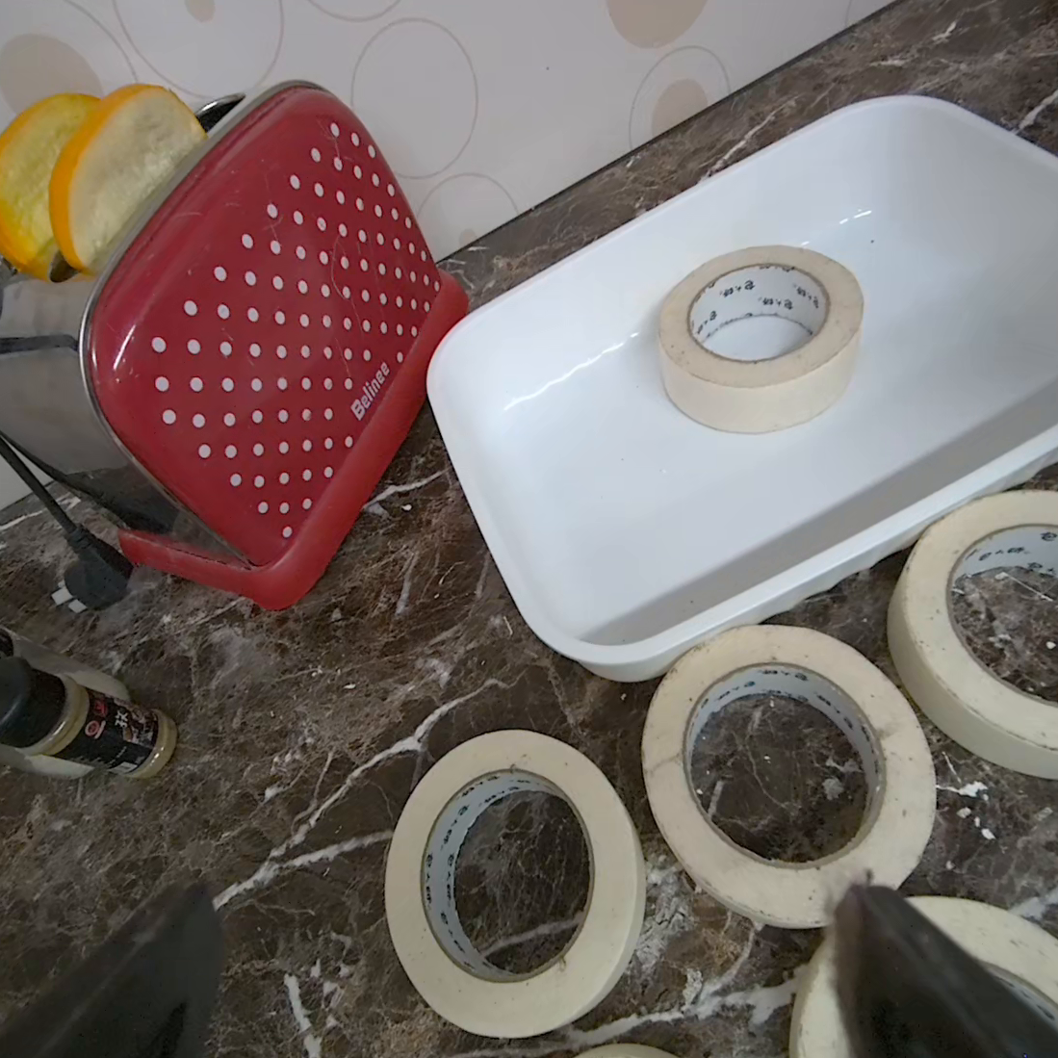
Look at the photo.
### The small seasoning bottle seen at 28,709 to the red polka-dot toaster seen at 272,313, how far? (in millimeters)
227 mm

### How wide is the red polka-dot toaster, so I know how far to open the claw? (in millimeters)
190 mm

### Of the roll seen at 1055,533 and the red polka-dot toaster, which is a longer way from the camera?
The red polka-dot toaster

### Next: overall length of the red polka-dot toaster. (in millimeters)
305 mm

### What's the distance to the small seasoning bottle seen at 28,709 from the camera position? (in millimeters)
324 mm

